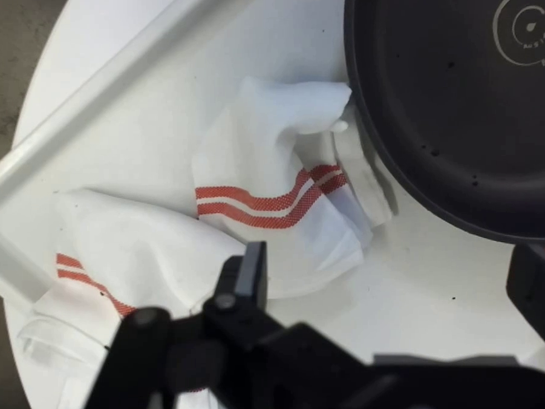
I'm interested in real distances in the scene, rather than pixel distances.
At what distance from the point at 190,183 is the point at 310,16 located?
158mm

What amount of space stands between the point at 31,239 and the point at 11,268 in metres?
0.027

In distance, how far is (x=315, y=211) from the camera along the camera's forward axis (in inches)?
12.46

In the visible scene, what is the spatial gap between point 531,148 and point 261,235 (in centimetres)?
23.3

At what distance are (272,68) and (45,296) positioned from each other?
0.836ft

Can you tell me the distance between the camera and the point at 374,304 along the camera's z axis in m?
0.387

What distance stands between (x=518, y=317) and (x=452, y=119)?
0.187m

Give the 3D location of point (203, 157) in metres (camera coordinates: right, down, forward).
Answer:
(-0.053, -0.037, 0.347)

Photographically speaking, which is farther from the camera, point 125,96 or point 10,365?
point 10,365

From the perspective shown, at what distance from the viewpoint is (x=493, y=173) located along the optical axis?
35.7cm

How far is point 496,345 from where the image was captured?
1.274 feet

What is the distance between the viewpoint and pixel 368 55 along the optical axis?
0.329 metres

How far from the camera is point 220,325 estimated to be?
10.7 centimetres

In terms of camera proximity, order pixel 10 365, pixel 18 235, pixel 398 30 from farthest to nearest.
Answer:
pixel 10 365 → pixel 18 235 → pixel 398 30

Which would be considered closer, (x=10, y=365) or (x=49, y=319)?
(x=49, y=319)

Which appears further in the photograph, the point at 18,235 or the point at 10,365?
the point at 10,365

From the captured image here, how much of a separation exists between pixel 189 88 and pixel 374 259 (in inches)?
8.11

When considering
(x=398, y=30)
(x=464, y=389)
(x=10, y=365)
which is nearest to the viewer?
(x=464, y=389)

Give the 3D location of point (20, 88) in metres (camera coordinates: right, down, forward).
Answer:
(-0.611, -0.282, 1.130)

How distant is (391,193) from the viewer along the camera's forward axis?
0.364 m

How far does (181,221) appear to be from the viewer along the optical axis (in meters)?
0.344

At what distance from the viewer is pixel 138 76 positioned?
0.337 meters

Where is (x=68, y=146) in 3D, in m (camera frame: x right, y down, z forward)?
(-0.156, -0.045, 0.353)
